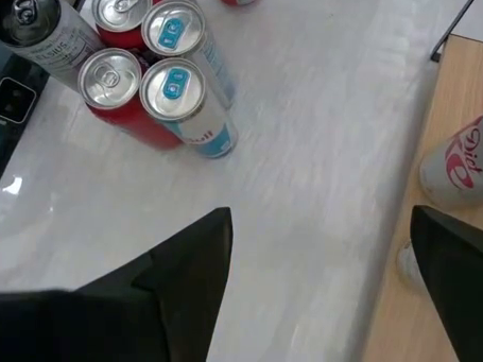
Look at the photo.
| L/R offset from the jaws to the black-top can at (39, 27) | 20 cm to the left |
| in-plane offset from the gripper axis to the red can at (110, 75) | 16 cm to the left and 3 cm up |
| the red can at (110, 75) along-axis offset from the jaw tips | 20 cm |
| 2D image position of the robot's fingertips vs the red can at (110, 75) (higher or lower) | lower |
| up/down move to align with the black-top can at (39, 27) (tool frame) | 7 cm up |
